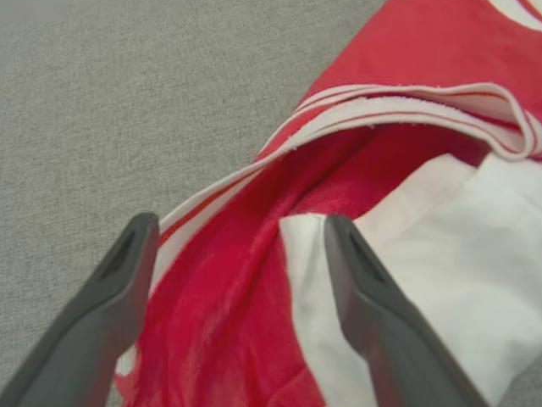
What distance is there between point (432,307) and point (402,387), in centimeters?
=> 6.3 centimeters
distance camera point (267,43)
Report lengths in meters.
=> 0.235 meters
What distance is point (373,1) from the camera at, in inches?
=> 9.6 inches
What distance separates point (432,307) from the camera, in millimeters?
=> 126 millimeters
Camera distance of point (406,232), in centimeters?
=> 13.7 centimeters
